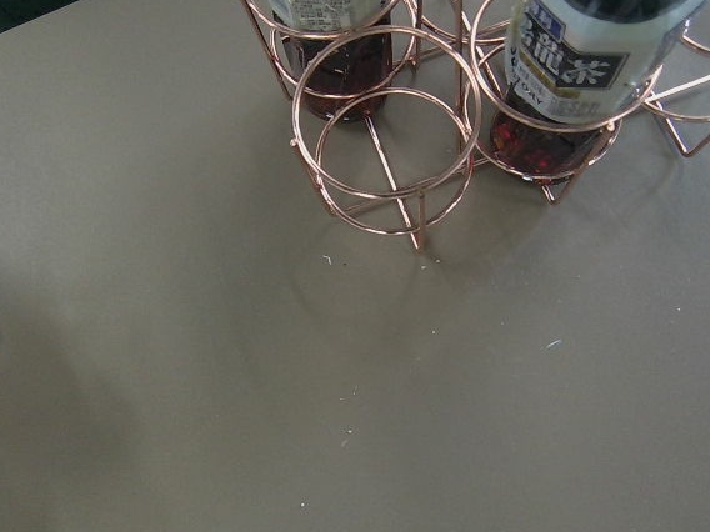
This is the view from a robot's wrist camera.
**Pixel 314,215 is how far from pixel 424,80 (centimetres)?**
11.9

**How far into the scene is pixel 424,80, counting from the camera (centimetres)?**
39.1

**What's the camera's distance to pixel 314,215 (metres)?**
0.379

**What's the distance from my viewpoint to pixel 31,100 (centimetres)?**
42.3

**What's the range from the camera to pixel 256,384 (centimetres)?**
35.9

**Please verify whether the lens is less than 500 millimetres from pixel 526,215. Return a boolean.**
True

